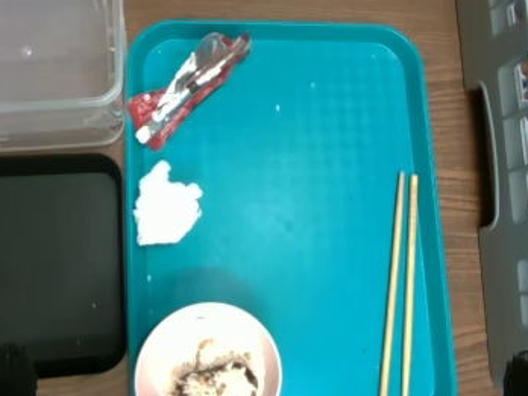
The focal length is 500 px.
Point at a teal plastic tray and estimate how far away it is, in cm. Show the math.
Position in the image: (295, 146)
Edges: (126, 245), (440, 228)
Span in the image = √((440 − 126)² + (245 − 228)²) = 314 px
Real span ≈ 30.5 cm
Distance from the camera = focal length × real span ÷ span in the image = 500 × 30.5 ÷ 314 = 48.6 cm
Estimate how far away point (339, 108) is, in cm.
51.1
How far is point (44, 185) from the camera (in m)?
0.452
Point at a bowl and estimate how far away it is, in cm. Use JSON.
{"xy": [204, 322], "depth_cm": 43.1}
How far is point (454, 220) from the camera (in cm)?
51.6
